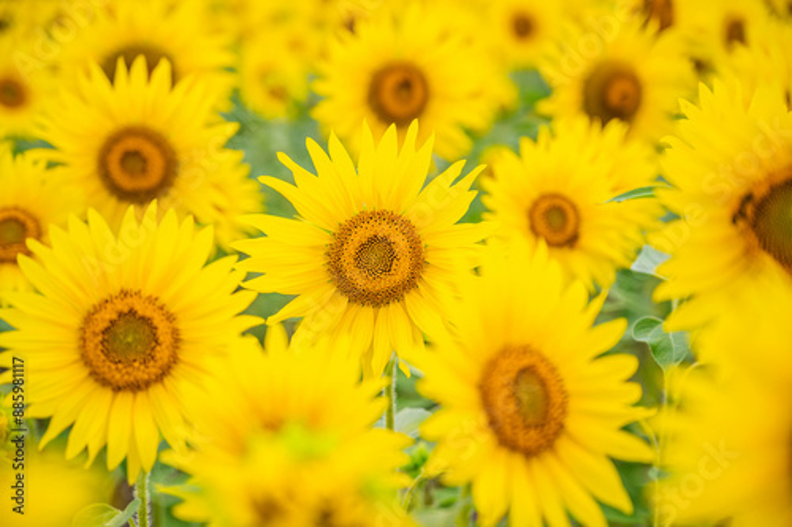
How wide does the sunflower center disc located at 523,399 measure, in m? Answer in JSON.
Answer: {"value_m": 0.06}
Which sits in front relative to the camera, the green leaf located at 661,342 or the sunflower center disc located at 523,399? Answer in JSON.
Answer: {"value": "sunflower center disc"}
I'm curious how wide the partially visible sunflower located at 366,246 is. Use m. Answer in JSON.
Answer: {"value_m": 0.17}
